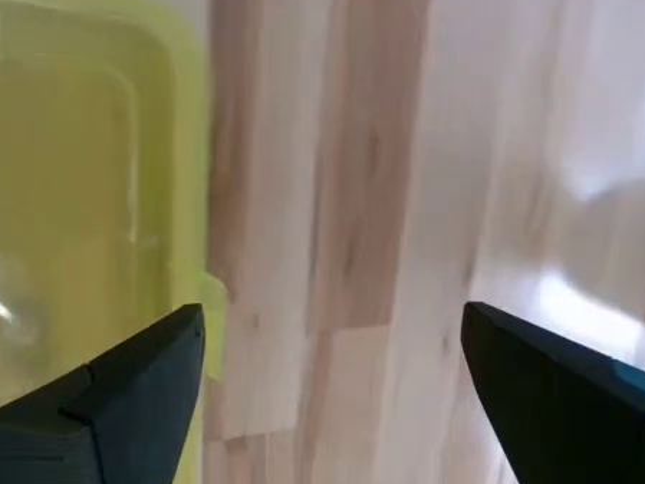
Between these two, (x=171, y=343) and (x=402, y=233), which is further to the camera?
(x=402, y=233)

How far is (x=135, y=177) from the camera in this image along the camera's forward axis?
0.543 ft

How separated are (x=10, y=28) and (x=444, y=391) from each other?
24.5 centimetres

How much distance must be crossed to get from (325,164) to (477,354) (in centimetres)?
11.3

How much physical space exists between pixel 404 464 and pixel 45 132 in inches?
9.12

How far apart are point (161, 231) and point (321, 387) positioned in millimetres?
105

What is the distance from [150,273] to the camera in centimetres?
17.6

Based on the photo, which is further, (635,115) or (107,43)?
(635,115)

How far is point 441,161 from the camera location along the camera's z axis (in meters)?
0.214

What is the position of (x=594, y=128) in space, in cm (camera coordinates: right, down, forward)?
(13.8, -5.8, 24.4)

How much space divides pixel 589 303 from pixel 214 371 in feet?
0.710

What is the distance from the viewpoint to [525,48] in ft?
0.707

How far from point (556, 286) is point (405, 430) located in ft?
0.374

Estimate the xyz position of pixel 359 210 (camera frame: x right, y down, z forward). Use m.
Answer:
(0.016, -0.014, 0.205)

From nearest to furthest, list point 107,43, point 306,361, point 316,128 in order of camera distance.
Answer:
point 107,43, point 316,128, point 306,361

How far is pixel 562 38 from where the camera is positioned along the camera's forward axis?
222 millimetres

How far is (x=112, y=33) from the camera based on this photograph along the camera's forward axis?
0.151 metres

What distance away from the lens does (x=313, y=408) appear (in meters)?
0.221

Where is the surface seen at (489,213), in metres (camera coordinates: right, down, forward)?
(0.081, -0.014, 0.232)

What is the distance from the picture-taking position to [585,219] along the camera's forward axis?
0.258 metres

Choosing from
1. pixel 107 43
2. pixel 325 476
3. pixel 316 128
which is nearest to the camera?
pixel 107 43

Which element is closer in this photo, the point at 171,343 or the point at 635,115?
the point at 171,343

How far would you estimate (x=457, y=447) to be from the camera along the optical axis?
0.265 metres
